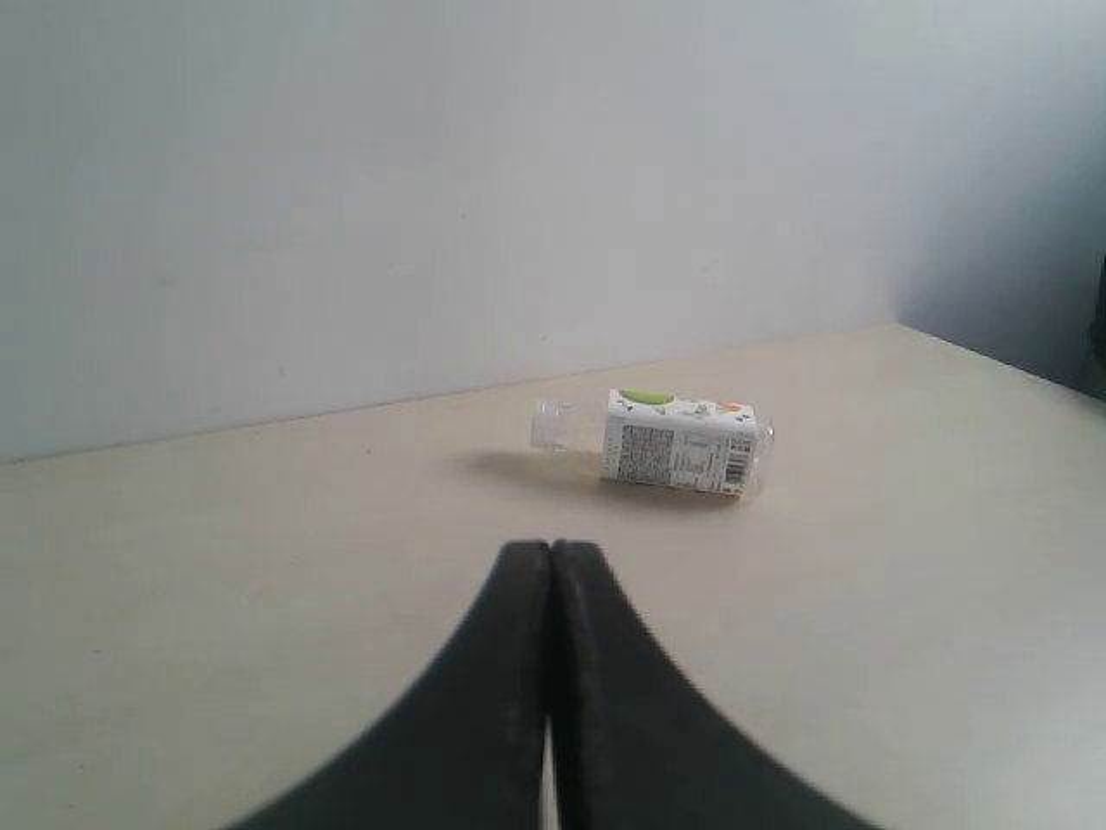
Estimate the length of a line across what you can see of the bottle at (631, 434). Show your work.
Actual size ~ 18.0 cm
Opposite edges: (533, 420), (769, 455)
Size in the image = sqrt((769 - 533)**2 + (455 - 420)**2) = 239 px
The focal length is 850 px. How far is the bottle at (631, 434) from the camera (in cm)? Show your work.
Depth = focal length * actual size / size in the image = 850 * 18.0 / 239 = 64.0 cm
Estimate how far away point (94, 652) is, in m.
0.441
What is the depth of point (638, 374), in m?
0.861
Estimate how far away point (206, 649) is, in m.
0.450
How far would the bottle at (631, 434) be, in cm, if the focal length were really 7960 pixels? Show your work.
Depth = focal length * actual size / size in the image = 7960 * 18.0 / 239 = 599.5 cm
